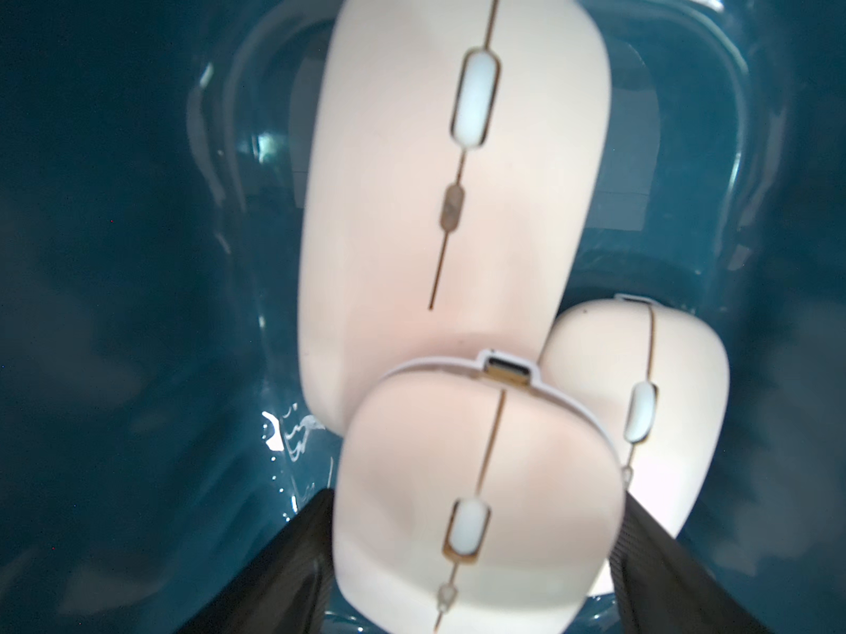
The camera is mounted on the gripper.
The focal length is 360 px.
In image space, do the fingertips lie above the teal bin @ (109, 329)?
no
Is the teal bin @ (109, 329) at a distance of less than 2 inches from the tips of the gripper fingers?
no
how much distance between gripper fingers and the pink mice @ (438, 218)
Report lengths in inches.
2.8
